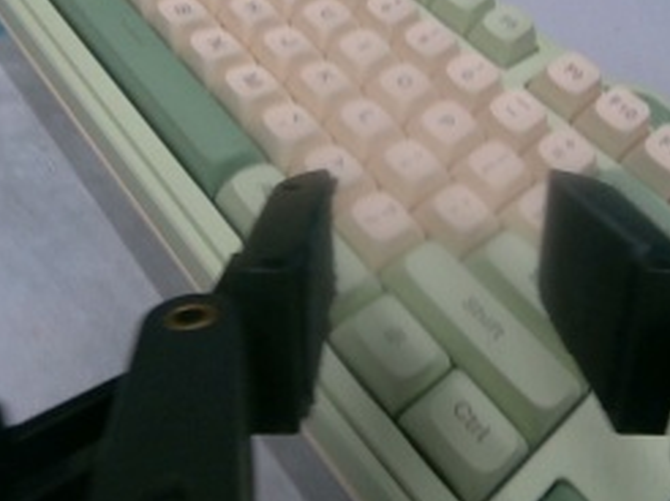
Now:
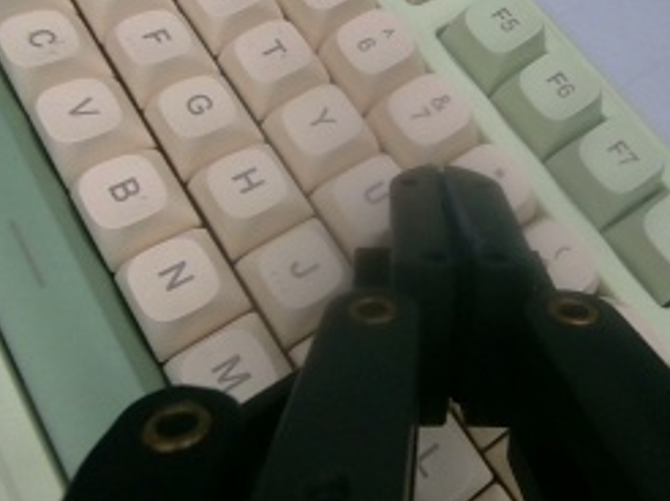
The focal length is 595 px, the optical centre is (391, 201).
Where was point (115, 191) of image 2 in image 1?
[178, 8]
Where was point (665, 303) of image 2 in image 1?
[503, 66]
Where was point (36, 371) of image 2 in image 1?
[144, 80]
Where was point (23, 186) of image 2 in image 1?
[124, 8]
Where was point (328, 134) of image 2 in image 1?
out of view
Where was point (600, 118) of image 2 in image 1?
out of view
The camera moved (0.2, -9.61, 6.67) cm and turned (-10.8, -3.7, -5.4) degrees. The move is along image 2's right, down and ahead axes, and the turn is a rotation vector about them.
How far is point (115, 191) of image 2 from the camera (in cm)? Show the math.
In image 1: (178, 8)
Lens distortion: small
With the camera's turn undone = (178, 8) rotated by (10.8, 3.7, 5.4) degrees = (230, -139)
Shift in y = -139 - 191 = -330 px
Pixels from centre = -139 - 201 = -340 px
Depth = (focal length × move down - pixels from centre × move ahead) / shift = (595 × (-9.61) - (-340) × 6.67) / (-330) = (-5717.95 - (-2267.8)) / (-330) = -3450.15 / (-330) = 10.5 cm
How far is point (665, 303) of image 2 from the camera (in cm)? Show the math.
In image 1: (503, 66)
Lens distortion: small
With the camera's turn undone = (503, 66) rotated by (10.8, 3.7, 5.4) degrees = (571, -48)
Shift in y = -48 - 303 = -351 px
Pixels from centre = -48 - 201 = -249 px
Depth = (focal length × move down - pixels from centre × move ahead) / shift = (595 × (-9.61) - (-249) × 6.67) / (-351) = (-5717.95 - (-1660.83)) / (-351) = -4057.12 / (-351) = 11.6 cm
